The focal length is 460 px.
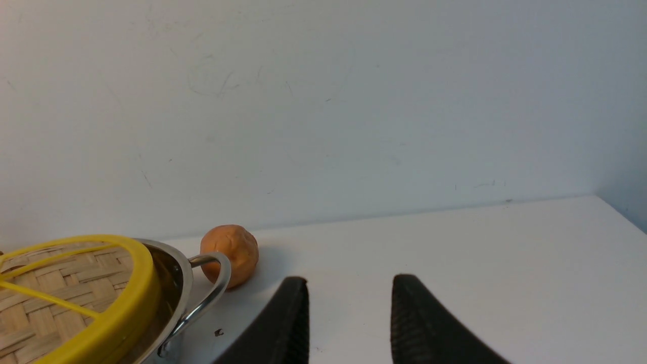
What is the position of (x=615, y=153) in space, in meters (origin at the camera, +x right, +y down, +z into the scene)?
(0.348, -0.045, 0.569)

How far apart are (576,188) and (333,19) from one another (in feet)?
1.221

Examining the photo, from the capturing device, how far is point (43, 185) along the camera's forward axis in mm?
619

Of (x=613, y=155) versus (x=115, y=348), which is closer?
(x=115, y=348)

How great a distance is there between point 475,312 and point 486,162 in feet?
0.736

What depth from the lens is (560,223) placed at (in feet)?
1.775

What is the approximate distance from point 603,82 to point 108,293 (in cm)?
55.1

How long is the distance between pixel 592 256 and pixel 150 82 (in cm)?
52.8

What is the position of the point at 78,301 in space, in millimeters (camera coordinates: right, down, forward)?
(-184, 80, 333)

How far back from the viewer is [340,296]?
0.464 metres

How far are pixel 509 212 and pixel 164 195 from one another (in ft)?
1.476

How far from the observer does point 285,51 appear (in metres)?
0.529

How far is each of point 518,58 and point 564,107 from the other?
8.6 cm

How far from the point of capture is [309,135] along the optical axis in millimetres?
570

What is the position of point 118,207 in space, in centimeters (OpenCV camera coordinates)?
(-29.4, 2.3, 62.9)

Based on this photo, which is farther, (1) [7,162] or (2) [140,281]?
(1) [7,162]

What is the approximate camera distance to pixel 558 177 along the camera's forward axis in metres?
0.585

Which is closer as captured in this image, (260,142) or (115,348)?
(115,348)

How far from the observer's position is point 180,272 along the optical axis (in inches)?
16.18

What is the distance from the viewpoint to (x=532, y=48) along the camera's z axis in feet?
1.693

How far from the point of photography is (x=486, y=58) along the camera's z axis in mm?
523
